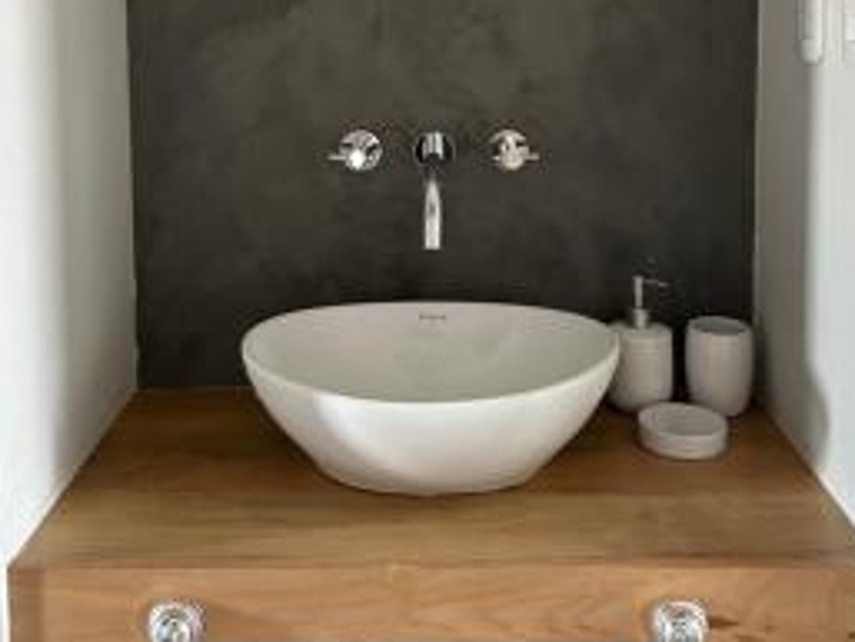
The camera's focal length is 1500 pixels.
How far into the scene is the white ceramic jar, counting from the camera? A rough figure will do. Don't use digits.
one hundred seventy-three centimetres
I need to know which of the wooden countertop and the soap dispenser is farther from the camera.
the soap dispenser
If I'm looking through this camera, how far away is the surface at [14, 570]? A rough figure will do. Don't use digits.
one hundred forty-one centimetres
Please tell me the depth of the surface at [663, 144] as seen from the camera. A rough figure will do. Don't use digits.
one hundred eighty-four centimetres
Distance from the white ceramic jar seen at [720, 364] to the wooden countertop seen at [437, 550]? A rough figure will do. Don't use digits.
forty-six centimetres
